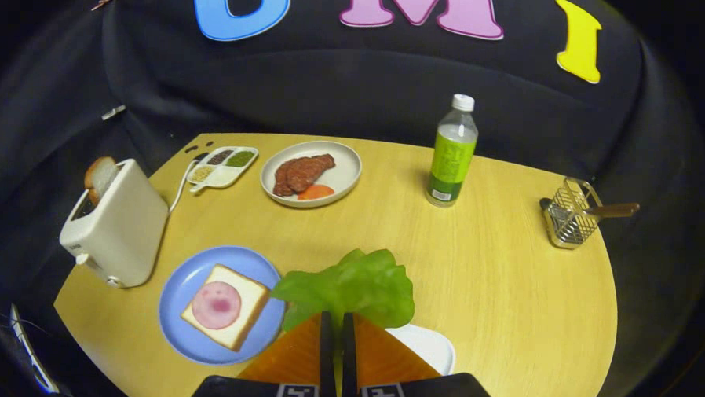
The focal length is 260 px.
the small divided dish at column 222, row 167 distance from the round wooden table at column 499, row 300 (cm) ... 62
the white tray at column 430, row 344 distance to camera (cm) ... 24
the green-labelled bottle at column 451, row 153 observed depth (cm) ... 36
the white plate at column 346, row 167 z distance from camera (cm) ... 53
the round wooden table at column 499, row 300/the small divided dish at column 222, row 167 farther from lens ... small divided dish
